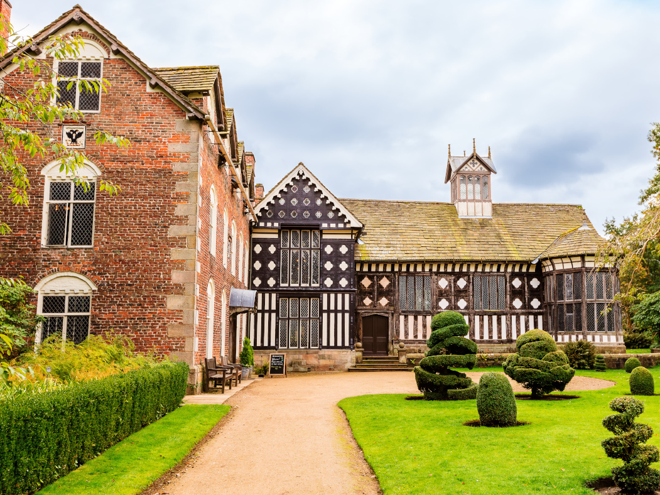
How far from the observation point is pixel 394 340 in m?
28.9

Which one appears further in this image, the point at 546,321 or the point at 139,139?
the point at 546,321

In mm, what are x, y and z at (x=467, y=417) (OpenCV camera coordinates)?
(3132, 3865, 12778)

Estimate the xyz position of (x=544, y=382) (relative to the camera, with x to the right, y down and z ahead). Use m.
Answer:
(6.11, 3.85, 15.87)

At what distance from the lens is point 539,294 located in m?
29.6

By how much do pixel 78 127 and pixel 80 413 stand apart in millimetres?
10772

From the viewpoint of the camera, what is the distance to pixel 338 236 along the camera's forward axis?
2781 centimetres

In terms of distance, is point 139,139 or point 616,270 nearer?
point 139,139

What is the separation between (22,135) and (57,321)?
34.1 feet

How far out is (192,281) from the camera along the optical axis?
15.9 metres

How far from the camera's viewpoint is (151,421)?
12245 mm

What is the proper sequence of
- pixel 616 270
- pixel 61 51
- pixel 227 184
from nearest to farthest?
pixel 61 51 < pixel 227 184 < pixel 616 270

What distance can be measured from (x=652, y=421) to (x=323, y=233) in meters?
18.2

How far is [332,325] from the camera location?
27.2 meters

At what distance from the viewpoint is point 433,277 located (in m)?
29.7

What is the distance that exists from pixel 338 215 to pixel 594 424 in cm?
1781

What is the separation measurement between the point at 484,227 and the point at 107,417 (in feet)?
86.2

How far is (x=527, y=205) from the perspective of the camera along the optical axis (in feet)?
114

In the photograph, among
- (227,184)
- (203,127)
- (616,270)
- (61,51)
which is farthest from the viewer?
(616,270)

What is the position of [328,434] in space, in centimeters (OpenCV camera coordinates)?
(-2, 400, 1219)

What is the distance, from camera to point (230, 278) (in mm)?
22779

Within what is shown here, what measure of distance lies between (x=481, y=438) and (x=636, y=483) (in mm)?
3640

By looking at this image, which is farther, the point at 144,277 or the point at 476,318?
the point at 476,318
